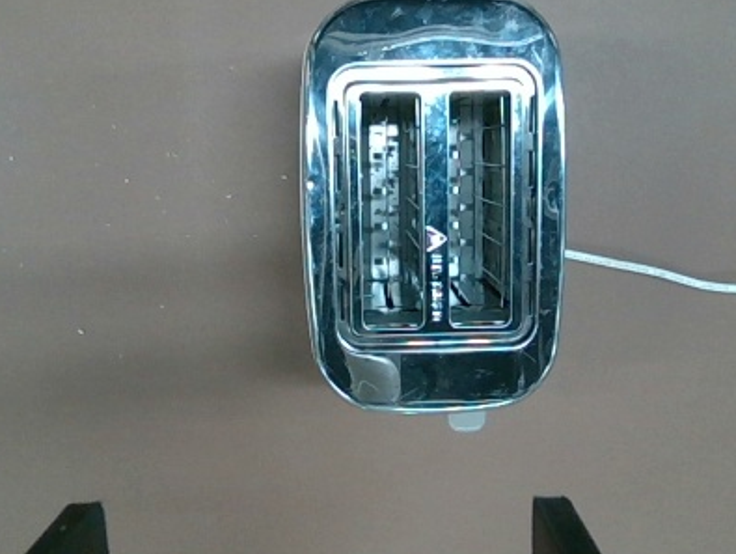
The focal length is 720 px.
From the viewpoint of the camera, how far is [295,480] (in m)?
0.643

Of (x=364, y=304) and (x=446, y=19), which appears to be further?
(x=364, y=304)

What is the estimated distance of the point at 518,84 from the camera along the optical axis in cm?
41.1

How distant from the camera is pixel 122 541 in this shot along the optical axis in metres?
0.651

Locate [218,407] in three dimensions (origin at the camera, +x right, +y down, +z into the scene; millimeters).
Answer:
(-129, 113, 631)

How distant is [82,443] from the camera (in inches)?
24.97

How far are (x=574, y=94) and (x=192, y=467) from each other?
1.498 feet

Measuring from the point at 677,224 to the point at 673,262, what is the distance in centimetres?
3.2

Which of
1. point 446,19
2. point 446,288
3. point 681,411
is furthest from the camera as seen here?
point 681,411

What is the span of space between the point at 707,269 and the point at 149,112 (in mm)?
486

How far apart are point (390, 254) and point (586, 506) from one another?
34.4 cm

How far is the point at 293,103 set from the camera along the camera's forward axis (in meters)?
0.585

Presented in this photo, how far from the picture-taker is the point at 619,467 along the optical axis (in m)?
0.644

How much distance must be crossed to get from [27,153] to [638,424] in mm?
570

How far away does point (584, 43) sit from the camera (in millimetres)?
579

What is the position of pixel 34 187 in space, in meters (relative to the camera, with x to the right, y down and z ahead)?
(-0.277, -0.074, 0.594)

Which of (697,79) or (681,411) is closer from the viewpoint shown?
(697,79)

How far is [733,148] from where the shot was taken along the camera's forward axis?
59.6 cm

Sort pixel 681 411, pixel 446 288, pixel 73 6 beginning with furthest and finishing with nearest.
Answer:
1. pixel 681 411
2. pixel 73 6
3. pixel 446 288

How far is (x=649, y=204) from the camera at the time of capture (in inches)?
23.75

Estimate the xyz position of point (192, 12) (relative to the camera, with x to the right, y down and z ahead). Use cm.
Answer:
(-14.1, -21.3, 57.2)

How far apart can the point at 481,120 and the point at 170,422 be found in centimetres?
37.9

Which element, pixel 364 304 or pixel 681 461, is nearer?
pixel 364 304
